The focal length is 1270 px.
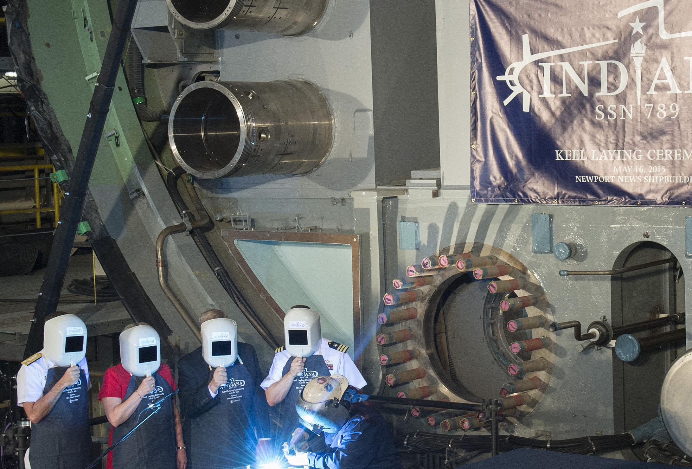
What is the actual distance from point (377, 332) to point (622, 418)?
195 centimetres

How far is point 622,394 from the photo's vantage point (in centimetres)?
872

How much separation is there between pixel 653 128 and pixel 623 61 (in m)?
0.49

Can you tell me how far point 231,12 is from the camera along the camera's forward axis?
30.1ft

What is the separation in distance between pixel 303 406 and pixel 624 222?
273cm

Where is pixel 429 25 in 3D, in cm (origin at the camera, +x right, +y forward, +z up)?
(67, 1014, 166)

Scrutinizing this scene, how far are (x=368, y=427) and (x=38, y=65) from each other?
4.89 metres

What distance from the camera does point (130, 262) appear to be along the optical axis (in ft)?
34.8

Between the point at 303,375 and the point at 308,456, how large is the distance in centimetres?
101

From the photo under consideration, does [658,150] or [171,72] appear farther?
[171,72]

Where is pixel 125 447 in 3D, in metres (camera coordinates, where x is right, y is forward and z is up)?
(-1.33, 7.85, -1.29)

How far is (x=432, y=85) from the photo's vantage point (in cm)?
1011

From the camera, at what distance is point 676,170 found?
810 centimetres

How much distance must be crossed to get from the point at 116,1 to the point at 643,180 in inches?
187

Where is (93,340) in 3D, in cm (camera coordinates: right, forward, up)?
(-247, 1281, -105)

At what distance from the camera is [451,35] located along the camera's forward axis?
9.18m

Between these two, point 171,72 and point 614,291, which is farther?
point 171,72

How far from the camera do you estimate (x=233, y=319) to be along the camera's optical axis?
9.83m

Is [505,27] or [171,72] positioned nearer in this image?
[505,27]

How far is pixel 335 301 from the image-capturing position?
1012cm

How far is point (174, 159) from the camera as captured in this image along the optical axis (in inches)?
416
